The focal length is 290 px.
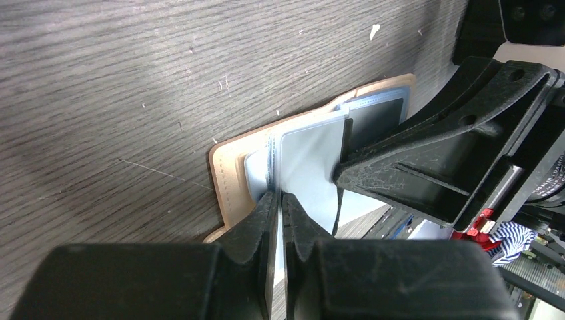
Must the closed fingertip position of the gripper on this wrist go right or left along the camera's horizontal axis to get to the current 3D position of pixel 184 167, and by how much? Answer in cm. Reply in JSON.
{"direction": "left", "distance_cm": 3.5}

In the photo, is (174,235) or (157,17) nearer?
(157,17)

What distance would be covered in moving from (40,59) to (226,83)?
0.055 m

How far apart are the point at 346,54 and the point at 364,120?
0.043 metres

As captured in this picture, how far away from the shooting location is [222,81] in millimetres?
108

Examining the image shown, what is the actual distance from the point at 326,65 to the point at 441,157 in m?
0.089

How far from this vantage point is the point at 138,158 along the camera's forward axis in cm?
9.6

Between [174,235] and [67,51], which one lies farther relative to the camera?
[174,235]

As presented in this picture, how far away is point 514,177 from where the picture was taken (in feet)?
0.515

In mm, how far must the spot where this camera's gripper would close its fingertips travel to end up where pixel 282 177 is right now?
11

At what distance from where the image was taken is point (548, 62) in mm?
163

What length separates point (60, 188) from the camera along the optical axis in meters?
0.083

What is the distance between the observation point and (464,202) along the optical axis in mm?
169

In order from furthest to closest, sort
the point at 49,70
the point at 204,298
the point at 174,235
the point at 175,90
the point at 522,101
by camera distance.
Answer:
the point at 522,101, the point at 174,235, the point at 175,90, the point at 49,70, the point at 204,298

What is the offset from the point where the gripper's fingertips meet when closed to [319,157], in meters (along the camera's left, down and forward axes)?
(-0.023, -0.021, 0.011)

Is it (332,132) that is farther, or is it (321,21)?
(332,132)

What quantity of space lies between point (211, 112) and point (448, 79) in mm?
269

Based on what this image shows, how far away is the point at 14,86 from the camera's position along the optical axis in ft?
0.224

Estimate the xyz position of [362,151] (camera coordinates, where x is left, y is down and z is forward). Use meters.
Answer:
(-0.049, -0.006, 0.175)

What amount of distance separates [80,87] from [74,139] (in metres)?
0.015

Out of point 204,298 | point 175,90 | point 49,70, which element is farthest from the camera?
point 175,90

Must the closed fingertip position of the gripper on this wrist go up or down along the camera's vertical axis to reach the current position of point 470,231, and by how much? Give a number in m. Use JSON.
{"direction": "down", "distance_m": 0.023}

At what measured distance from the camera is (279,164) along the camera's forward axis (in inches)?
5.63

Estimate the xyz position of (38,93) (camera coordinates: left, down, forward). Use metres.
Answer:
(0.062, -0.017, 0.072)

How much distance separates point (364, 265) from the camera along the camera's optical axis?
32 millimetres

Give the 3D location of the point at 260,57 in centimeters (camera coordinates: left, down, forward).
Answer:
(0.9, -4.2, 11.6)

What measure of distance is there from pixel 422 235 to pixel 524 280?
5005 millimetres
